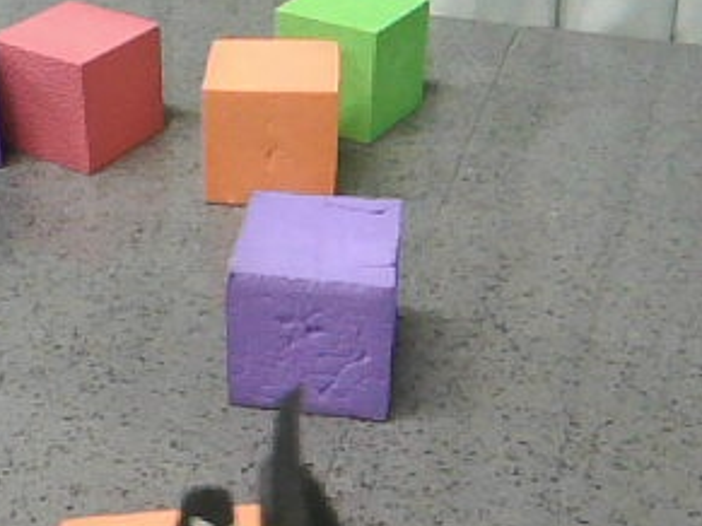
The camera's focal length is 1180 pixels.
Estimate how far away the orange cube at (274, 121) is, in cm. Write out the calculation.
True size ≈ 6.0 cm
Edges: (203, 121), (336, 121)
Size in the image = 336 - 203 = 133 px
Depth = focal length * true size / size in the image = 1180 * 6.0 / 133 = 53.2 cm
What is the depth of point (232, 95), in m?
0.532
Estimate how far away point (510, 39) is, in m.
0.728
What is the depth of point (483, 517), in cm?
39.2
